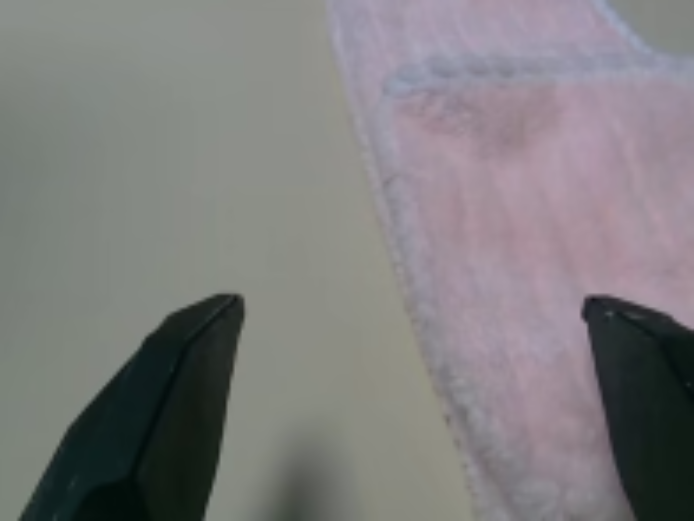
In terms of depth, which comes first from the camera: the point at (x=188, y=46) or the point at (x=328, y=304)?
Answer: point at (x=328, y=304)
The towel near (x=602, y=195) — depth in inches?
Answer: 7.6
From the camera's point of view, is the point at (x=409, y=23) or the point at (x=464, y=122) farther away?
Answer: point at (x=409, y=23)
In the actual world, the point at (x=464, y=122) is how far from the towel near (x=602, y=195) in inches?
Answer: 1.9
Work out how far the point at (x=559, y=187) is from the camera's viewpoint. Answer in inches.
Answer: 7.7
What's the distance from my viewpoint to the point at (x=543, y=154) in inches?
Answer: 8.0
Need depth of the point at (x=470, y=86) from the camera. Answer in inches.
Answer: 8.0
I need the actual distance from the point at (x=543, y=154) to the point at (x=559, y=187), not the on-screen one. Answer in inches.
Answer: 0.5
